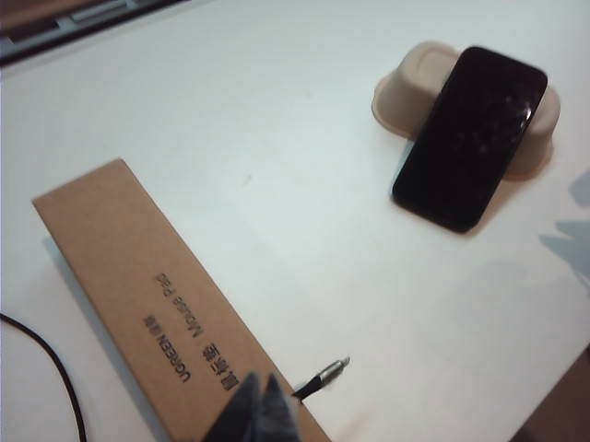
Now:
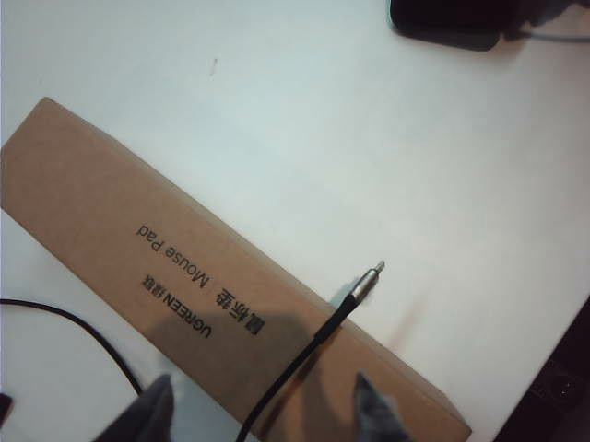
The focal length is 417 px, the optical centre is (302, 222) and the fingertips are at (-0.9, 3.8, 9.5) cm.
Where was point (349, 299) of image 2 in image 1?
[315, 381]
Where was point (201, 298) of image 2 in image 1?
[190, 346]
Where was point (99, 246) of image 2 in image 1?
[118, 279]
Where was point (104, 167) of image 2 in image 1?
[147, 221]
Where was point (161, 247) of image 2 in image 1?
[171, 294]
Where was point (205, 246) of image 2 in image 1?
[208, 304]
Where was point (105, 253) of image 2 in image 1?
[122, 287]
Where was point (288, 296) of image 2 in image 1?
[265, 364]
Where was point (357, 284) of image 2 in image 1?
[325, 369]
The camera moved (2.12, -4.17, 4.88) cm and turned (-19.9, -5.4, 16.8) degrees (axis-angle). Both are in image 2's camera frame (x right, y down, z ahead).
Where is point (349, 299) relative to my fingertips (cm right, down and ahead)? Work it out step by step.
Match in image 1: (315, 381)
Lens distortion: small
With the camera's turn undone = (315, 381) rotated by (19.9, 5.4, -16.8) degrees = (375, 216)
Parallax in y = 216 − 299 = -83 px
Pixels from centre = 216 − 222 = -6 px
Depth = (focal length × move down − pixels from centre × move ahead) / parallax = (417 × (-4.17) − (-6) × 4.88) / (-83) = (-1738.89 − (-29.28)) / (-83) = -1709.61 / (-83) = 20.6 cm
Right of the camera = (x − centre x) × depth / focal length = (349 − 302) × 20.6 / 417 = 2.3 cm
Down from the camera = (y − centre y) × depth / focal length = (299 − 222) × 20.6 / 417 = 3.8 cm
From the fingertips = (right, down, depth) − fingertips = (2.3, 3.8, 20.6) − (-0.9, 3.8, 9.5) = (3.2, 0.0, 11.1) cm
Between the fingers? no
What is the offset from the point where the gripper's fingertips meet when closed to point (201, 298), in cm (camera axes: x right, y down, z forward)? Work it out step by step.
Match in image 1: (190, 346)
Lens distortion: small
With the camera's turn undone = (190, 346) rotated by (19.9, 5.4, -16.8) degrees = (253, 218)
Parallax in y = 218 − 298 = -80 px
Pixels from centre = 218 − 222 = -4 px
Depth = (focal length × move down − pixels from centre × move ahead) / parallax = (417 × (-4.17) − (-4) × 4.88) / (-80) = (-1738.89 − (-19.52)) / (-80) = -1719.37 / (-80) = 21.5 cm
Right of the camera = (x − centre x) × depth / focal length = (201 − 302) × 21.5 / 417 = -5.2 cm
Down from the camera = (y − centre y) × depth / focal length = (298 − 222) × 21.5 / 417 = 3.9 cm
From the fingertips = (right, down, depth) − fingertips = (-5.2, 3.9, 21.5) − (-0.9, 3.8, 9.5) = (-4.3, 0.1, 12.0) cm
Between the fingers? no
